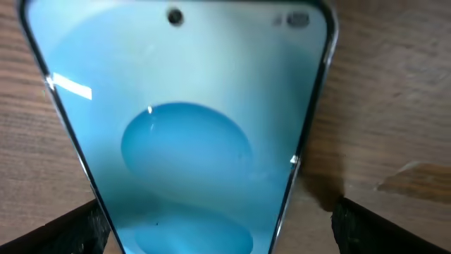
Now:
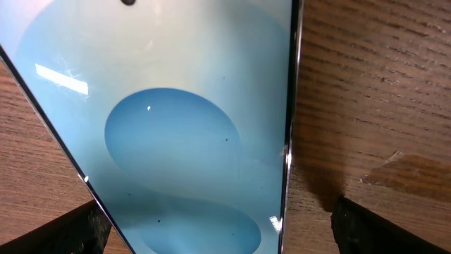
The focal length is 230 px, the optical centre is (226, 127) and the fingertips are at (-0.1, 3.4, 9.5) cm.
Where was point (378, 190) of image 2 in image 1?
[392, 197]
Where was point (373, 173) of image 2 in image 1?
[386, 181]
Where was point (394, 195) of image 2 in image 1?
[408, 201]
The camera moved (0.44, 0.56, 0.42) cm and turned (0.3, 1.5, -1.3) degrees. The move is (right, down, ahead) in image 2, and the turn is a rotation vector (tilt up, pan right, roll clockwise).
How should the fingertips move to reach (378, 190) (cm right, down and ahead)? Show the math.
Match in image 1: (392, 197)
Lens distortion: small, but there's too little parallax to triangulate reliably
Depth by eye: about 9.1 cm
Right of the camera = (x - centre x) * depth / focal length = (378 - 226) * 9.1 / 230 = 6.0 cm
Down from the camera = (y - centre y) * depth / focal length = (190 - 127) * 9.1 / 230 = 2.5 cm
From the fingertips = (right, down, depth) - fingertips = (6.0, 2.5, 9.1) - (-0.1, 3.4, 9.5) = (6.1, -0.9, -0.4) cm
Between the fingers? no
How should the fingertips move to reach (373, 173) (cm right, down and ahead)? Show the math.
Match in image 1: (386, 181)
Lens distortion: small
With the camera's turn undone = (386, 181) rotated by (-0.3, -1.5, 1.3) degrees = (376, 185)
Shift in y = 185 - 173 = 12 px
Pixels from centre = 185 - 127 = 58 px
Depth = (focal length * move down - pixels from centre * move ahead) / shift = (230 * 0.56 - 58 * 0.42) / 12 = (128.8 - 24.36) / 12 = 104.44 / 12 = 8.7 cm
Right of the camera = (x - centre x) * depth / focal length = (373 - 226) * 8.7 / 230 = 5.6 cm
Down from the camera = (y - centre y) * depth / focal length = (173 - 127) * 8.7 / 230 = 1.7 cm
From the fingertips = (right, down, depth) - fingertips = (5.6, 1.7, 8.7) - (-0.1, 3.4, 9.5) = (5.7, -1.7, -0.8) cm
Between the fingers? no
